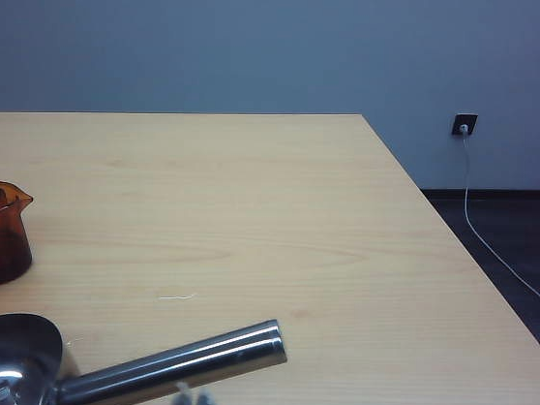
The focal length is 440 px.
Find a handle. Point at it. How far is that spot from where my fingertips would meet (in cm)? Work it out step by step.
Where the fingertips would meet: pixel (194, 402), depth ≈ 9.6 cm
Handle: pixel (253, 348), depth ≈ 18.1 cm
Ahead = object depth - fingertip depth = 18.1 - 9.6 = 8.5 cm
Right of the fingertips ≈ 1.6 cm
Down from the fingertips ≈ 1.1 cm
Distance = √(ahead² + right² + down²) = √(8.5² + 1.6² + 1.1²) = 8.7 cm
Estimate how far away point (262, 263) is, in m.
0.363
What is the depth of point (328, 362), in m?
0.277
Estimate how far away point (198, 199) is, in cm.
45.4
